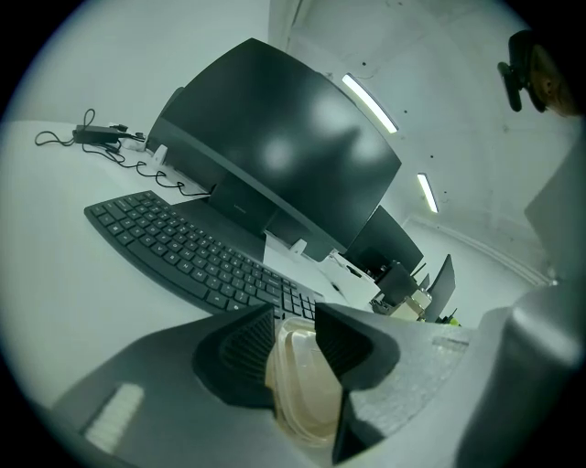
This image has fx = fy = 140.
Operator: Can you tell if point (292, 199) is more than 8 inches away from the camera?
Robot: Yes
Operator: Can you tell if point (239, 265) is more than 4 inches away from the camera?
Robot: Yes
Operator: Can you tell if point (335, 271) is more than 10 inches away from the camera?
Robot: Yes
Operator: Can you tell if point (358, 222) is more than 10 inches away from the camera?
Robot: Yes
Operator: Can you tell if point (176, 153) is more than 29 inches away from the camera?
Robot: No
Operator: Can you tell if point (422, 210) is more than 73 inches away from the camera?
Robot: Yes
